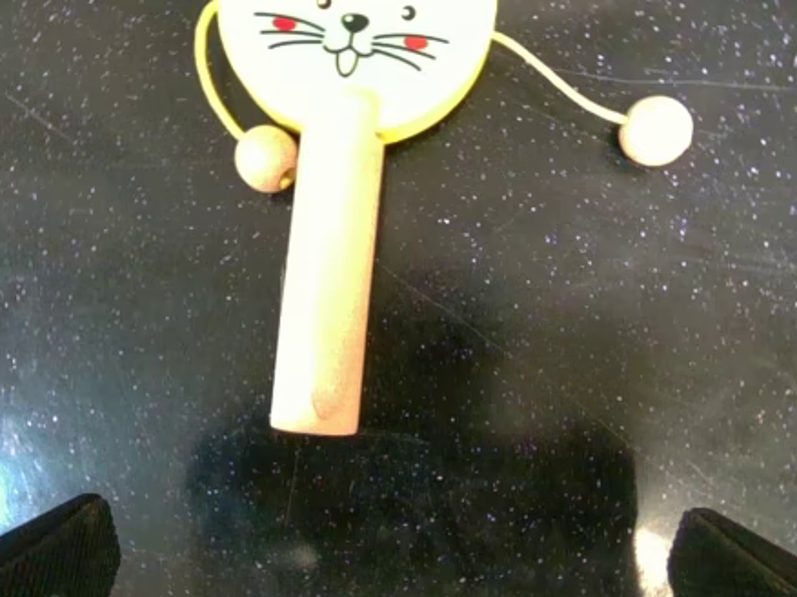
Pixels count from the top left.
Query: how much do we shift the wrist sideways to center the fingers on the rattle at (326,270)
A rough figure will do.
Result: Left by 1 cm
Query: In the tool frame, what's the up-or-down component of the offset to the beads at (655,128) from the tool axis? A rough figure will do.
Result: Up by 6 cm
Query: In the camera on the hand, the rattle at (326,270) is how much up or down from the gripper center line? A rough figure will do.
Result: Up by 4 cm
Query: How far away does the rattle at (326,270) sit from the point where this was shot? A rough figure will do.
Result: 10 cm
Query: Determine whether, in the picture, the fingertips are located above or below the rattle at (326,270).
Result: Below
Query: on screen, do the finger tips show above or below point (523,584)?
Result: Above
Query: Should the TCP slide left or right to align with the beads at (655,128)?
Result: Right
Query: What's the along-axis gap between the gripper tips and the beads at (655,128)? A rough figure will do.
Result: 4 cm
